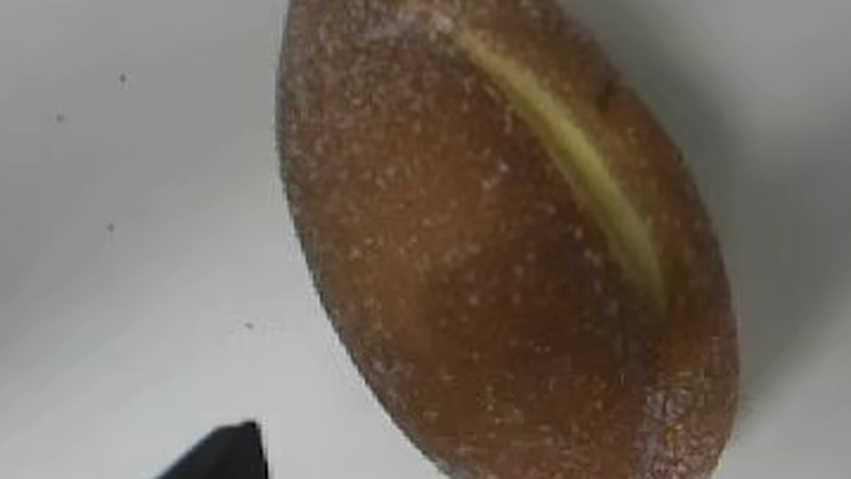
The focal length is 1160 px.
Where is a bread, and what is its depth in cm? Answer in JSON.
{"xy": [487, 250], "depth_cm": 17.1}
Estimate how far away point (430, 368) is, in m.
0.173
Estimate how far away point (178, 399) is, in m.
0.234
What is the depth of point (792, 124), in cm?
23.4
